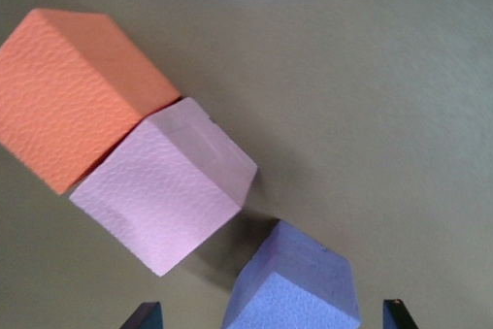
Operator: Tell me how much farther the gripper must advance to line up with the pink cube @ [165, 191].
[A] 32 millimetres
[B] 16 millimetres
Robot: [B] 16 millimetres
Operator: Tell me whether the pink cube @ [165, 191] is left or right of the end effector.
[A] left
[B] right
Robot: [A] left
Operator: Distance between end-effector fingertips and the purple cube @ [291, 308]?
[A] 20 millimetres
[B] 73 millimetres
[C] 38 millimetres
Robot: [C] 38 millimetres
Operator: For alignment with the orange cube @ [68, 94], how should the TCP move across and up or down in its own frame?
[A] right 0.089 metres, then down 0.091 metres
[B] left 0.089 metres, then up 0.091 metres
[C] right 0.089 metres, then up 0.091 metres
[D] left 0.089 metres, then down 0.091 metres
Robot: [B] left 0.089 metres, then up 0.091 metres
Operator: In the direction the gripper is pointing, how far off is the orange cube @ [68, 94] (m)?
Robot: 0.009 metres.
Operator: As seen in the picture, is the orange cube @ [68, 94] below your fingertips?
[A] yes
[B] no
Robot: [B] no
